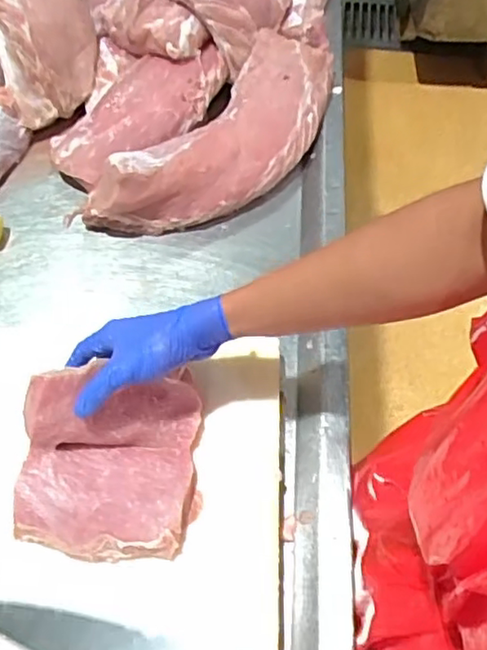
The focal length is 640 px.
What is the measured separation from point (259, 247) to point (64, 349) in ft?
0.824

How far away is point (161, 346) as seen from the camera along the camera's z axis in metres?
0.528

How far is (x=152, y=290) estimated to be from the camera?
70.6 centimetres

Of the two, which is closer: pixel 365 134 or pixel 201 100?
pixel 201 100

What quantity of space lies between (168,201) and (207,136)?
9.0cm

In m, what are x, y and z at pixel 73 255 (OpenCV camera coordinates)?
(-0.199, -0.080, 0.730)

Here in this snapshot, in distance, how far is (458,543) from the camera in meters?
0.329

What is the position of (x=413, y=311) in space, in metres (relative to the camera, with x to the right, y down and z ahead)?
(0.126, -0.010, 0.478)

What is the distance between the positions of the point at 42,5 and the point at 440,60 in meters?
1.479

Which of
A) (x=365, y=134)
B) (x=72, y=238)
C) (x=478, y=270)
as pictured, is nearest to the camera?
(x=478, y=270)

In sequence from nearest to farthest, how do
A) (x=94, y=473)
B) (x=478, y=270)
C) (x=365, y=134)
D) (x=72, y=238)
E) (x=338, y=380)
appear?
(x=478, y=270)
(x=94, y=473)
(x=338, y=380)
(x=72, y=238)
(x=365, y=134)

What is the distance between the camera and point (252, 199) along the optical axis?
2.486ft

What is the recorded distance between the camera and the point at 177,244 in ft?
2.434

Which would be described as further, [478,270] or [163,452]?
[163,452]

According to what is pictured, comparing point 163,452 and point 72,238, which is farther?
point 72,238

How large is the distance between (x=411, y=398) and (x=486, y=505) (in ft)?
3.880

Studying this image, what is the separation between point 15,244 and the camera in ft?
2.430

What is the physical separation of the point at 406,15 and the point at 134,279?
166.0cm

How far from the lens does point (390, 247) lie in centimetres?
45.4

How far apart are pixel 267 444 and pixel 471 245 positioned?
0.877 feet

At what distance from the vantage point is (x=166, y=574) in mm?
541

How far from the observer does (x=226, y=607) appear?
0.526 metres

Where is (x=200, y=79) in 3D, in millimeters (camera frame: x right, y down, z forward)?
(-55, -311, 799)
